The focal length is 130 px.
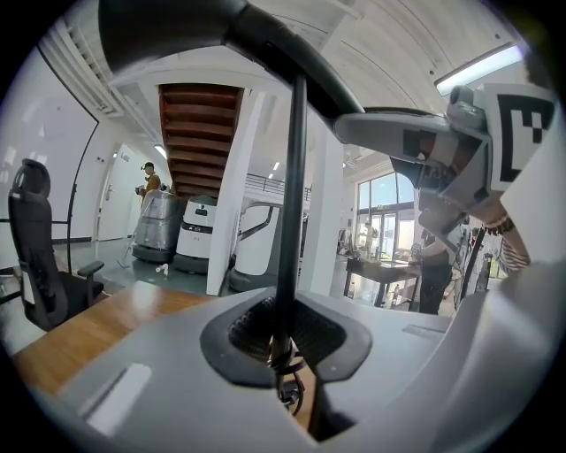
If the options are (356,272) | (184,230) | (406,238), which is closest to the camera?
(356,272)

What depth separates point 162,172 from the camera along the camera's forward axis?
9.426 feet

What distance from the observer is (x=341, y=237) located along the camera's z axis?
23.709ft

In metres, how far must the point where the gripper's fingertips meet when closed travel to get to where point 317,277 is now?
1.09

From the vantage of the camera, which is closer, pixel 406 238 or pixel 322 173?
pixel 322 173

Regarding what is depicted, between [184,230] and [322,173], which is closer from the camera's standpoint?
[322,173]

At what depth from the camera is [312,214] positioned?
4.055 ft

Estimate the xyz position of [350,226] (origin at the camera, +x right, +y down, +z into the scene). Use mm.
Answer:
(3829, 134, 7039)

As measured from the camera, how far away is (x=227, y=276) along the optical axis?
5.584 ft

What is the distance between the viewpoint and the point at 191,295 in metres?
0.43

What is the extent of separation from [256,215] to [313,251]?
717mm

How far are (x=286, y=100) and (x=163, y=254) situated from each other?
200.07 inches

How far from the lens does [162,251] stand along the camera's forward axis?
1.58m

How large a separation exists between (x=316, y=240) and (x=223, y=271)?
1.09m

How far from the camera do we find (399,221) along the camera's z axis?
4.80 metres

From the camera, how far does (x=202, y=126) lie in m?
1.64

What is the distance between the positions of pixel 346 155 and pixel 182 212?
6.86 metres

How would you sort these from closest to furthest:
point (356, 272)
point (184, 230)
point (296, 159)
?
point (296, 159) → point (356, 272) → point (184, 230)

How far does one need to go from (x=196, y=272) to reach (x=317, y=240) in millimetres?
1619

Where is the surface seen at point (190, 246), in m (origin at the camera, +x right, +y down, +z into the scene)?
(-1.234, 0.293, 1.570)

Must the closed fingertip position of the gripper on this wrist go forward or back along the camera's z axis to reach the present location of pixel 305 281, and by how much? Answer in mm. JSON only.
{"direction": "forward", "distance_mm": 1044}

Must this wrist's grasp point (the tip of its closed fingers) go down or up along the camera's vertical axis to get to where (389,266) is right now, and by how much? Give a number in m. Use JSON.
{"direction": "down", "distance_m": 0.344}

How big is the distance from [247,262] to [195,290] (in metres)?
0.66

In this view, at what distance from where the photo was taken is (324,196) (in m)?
1.12

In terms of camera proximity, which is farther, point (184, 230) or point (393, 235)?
point (393, 235)

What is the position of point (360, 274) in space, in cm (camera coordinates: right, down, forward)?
(80.7, 52.2, 122.4)

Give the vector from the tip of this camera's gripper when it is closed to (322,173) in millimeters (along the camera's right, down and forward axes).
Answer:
(359, -524, 1053)
